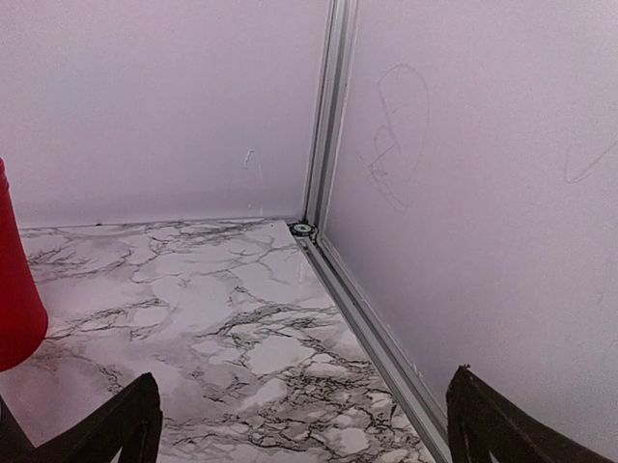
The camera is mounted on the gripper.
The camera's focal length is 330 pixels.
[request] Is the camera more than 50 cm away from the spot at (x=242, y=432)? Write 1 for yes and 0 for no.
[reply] 0
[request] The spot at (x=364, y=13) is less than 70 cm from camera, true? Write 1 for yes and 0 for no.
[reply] 1
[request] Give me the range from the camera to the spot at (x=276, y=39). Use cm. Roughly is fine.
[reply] roughly 42 cm
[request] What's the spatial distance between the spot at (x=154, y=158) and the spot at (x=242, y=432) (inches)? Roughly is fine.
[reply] roughly 15 in
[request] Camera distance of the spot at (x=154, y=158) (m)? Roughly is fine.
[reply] roughly 0.44 m
